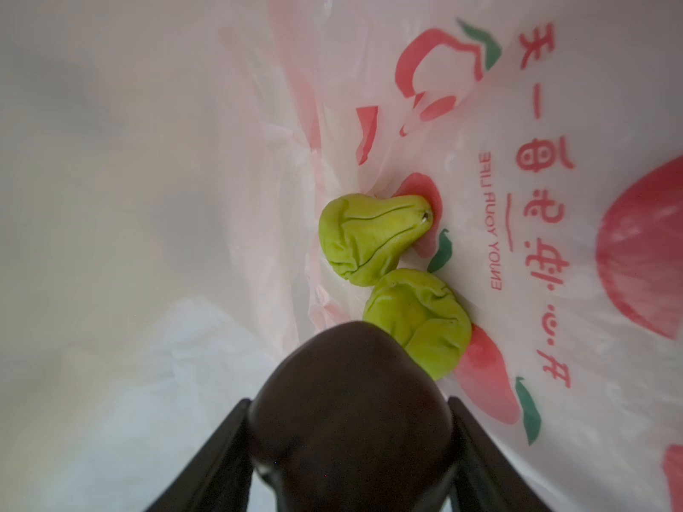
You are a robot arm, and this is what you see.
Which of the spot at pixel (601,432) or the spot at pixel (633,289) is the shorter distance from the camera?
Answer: spot at pixel (633,289)
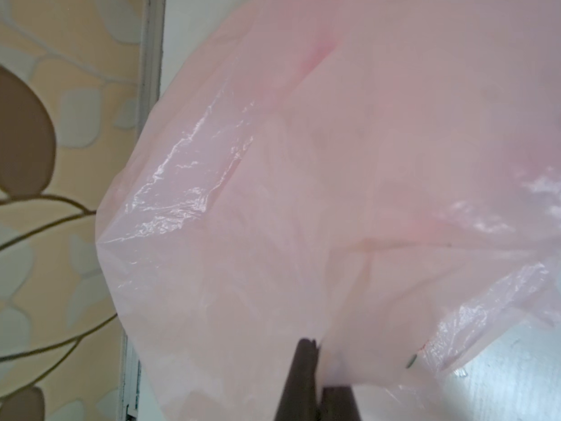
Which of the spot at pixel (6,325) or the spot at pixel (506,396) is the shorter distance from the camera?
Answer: spot at pixel (506,396)
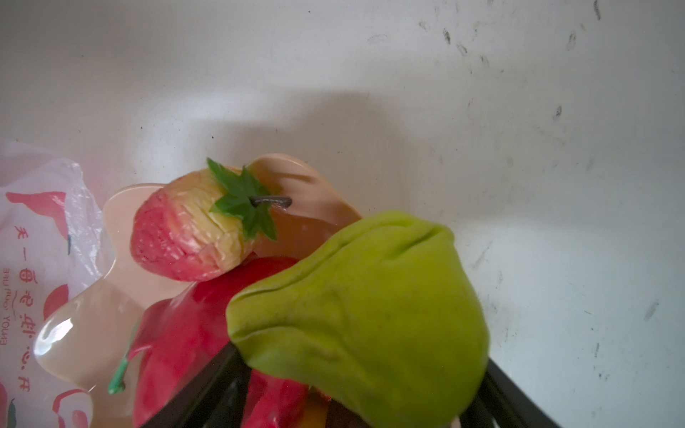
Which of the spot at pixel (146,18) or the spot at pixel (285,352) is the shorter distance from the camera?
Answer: spot at pixel (285,352)
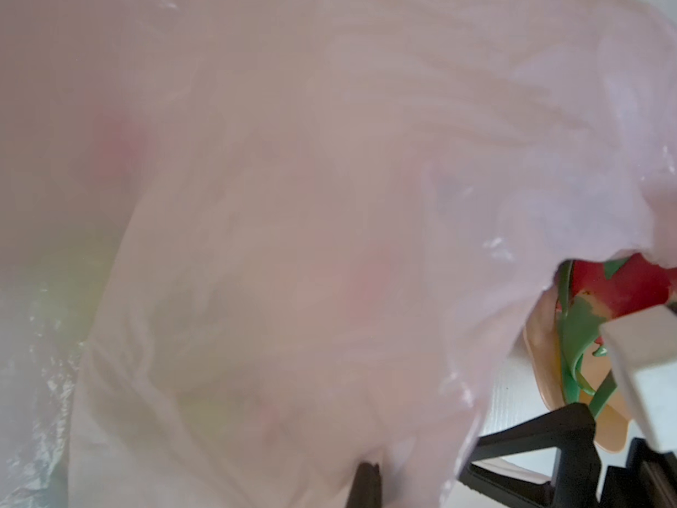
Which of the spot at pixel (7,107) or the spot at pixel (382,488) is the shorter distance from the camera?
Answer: spot at pixel (382,488)
